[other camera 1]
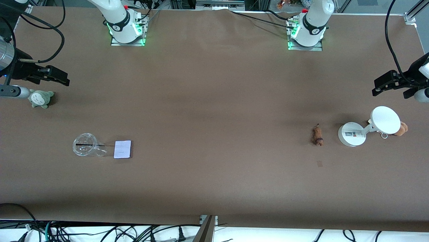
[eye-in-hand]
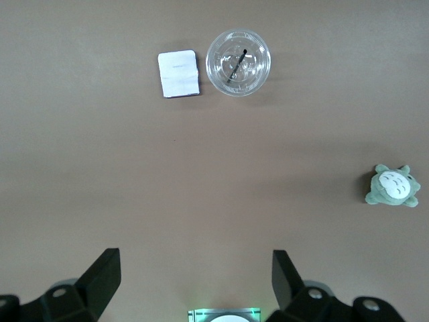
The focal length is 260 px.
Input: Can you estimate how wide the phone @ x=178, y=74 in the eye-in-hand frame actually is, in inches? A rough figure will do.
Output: 3 inches.
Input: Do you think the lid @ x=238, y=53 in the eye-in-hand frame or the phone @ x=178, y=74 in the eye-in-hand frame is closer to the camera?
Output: The lid.
